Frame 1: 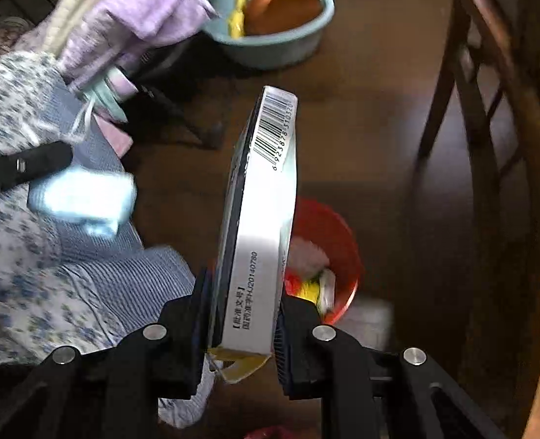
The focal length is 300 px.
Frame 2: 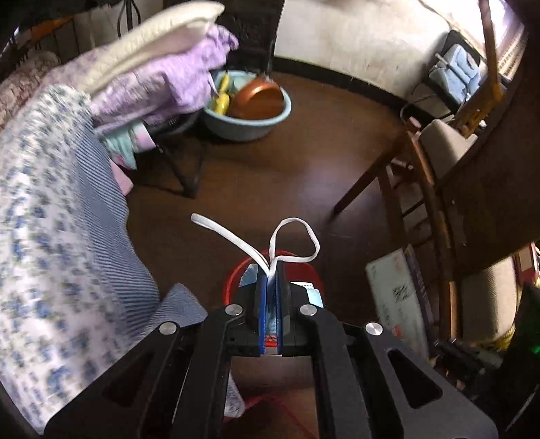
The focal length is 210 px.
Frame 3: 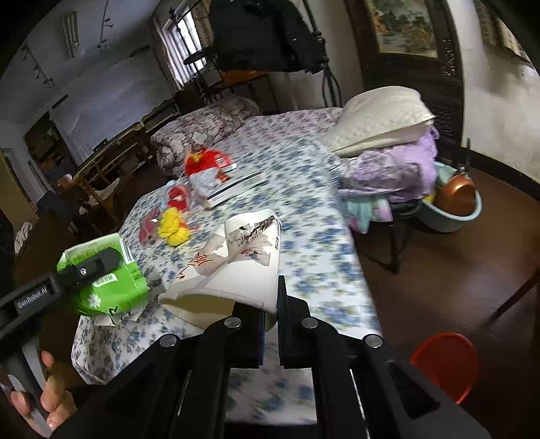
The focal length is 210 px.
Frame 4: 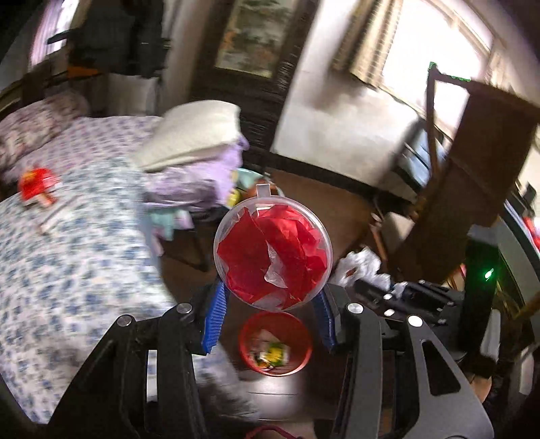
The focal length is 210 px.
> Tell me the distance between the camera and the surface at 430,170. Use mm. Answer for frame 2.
333 mm, roughly.
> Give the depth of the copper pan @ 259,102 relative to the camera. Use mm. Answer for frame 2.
Its depth is about 673 mm.
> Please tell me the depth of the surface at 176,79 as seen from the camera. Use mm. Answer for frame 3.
2230 mm.
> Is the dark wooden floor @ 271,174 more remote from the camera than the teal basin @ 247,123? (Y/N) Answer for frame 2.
Y
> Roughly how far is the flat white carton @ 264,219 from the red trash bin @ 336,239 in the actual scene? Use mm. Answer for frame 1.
Just about 371 mm.
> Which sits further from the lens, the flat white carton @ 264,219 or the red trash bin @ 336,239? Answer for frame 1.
The red trash bin, I'd say.
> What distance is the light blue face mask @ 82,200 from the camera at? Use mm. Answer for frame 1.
Its depth is about 138 mm.
